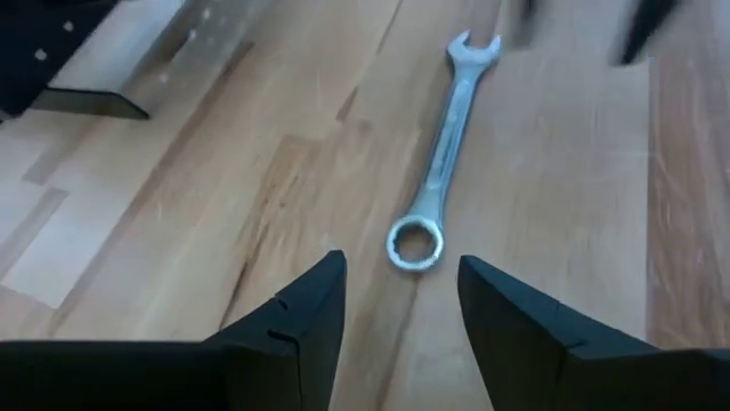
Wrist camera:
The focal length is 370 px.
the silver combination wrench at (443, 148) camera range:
15.7 centimeters
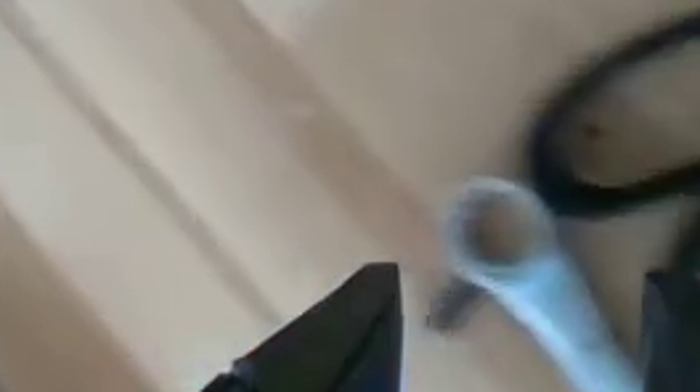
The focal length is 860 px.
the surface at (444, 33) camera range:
15.0 centimeters
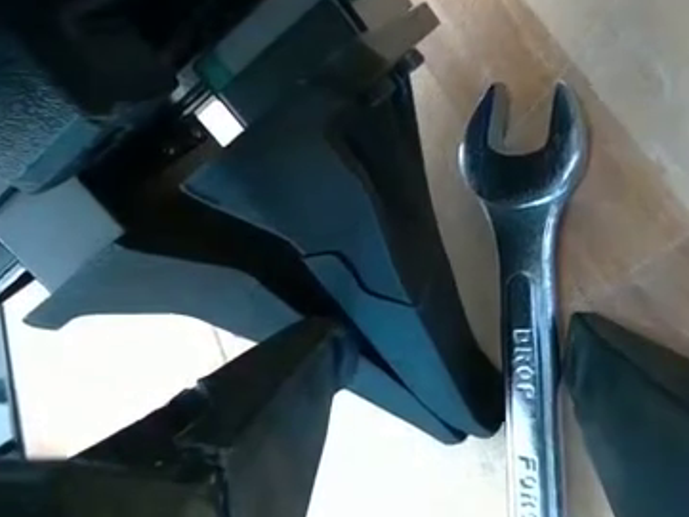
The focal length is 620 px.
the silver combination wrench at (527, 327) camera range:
10.9 centimeters
